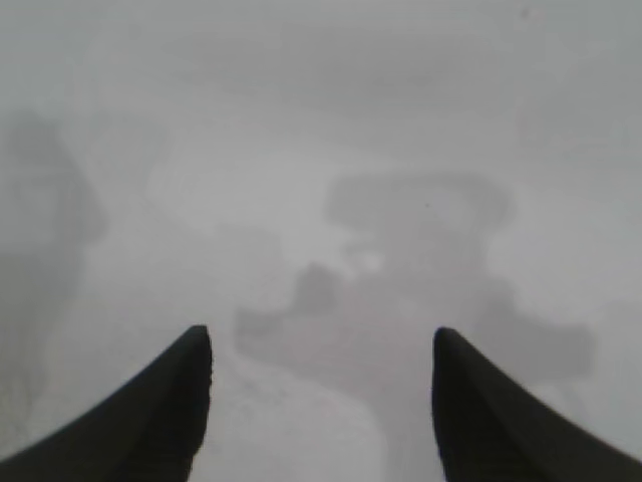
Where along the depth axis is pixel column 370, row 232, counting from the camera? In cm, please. Around 28 cm.
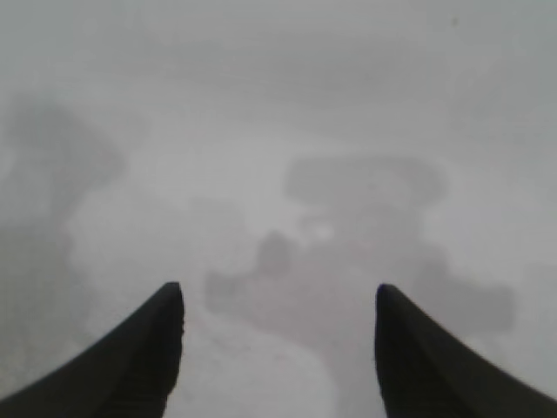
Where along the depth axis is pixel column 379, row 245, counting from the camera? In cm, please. Around 27 cm.
